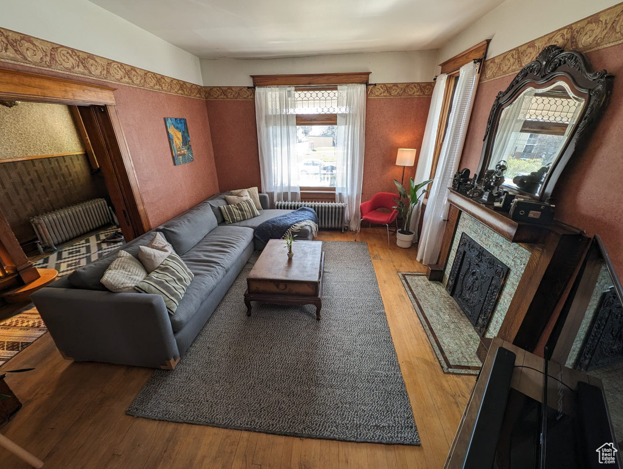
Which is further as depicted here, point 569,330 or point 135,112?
point 135,112

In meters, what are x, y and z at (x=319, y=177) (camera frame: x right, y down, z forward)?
(0.15, -1.02, 4.32)

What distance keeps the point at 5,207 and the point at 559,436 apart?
578 cm

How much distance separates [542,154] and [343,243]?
8.51 ft

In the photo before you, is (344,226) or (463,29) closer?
(463,29)

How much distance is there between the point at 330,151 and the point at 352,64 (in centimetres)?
126

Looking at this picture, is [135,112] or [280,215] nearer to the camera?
[135,112]

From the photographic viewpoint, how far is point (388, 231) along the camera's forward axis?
161 inches

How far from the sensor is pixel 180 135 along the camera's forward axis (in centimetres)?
338

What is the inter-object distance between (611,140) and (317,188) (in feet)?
11.4

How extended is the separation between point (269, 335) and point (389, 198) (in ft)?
9.31

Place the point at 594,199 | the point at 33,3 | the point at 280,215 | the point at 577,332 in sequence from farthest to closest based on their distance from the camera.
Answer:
the point at 280,215
the point at 33,3
the point at 594,199
the point at 577,332

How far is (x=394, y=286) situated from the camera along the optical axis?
286cm

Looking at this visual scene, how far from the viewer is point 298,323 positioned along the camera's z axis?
2.30 meters

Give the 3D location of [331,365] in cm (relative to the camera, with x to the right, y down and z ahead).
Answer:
(16, 103, 190)

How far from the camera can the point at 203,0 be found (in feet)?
6.55

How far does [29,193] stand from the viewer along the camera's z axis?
3.62m

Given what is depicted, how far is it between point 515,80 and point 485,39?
2.76 feet

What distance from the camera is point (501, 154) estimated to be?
6.61ft

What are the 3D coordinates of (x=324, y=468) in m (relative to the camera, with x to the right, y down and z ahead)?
(0.07, 1.28, 1.32)

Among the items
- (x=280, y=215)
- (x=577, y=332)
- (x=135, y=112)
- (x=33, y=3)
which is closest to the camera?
(x=577, y=332)

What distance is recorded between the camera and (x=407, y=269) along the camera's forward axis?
3195 millimetres

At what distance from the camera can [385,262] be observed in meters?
3.34
